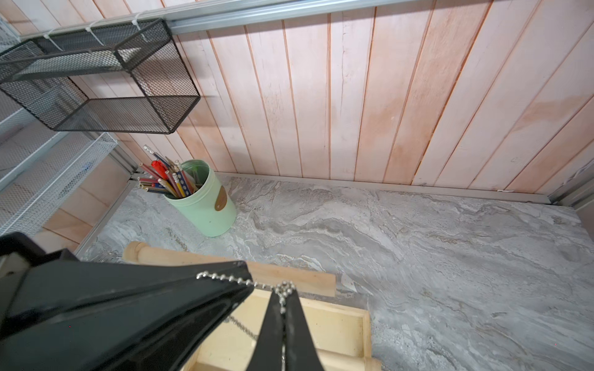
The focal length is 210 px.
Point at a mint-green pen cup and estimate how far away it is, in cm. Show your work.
Position in the image: (205, 205)
Endpoints: (185, 217), (219, 180)
Apparent size = √((219 − 185)² + (217 − 180)²) = 50 px
Actual size ≈ 10.4 cm
Distance = focal length × actual size ÷ apparent size = 210 × 10.4 ÷ 50 = 43.7 cm
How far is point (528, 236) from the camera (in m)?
0.40
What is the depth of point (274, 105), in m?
0.44
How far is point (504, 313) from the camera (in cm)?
34.2
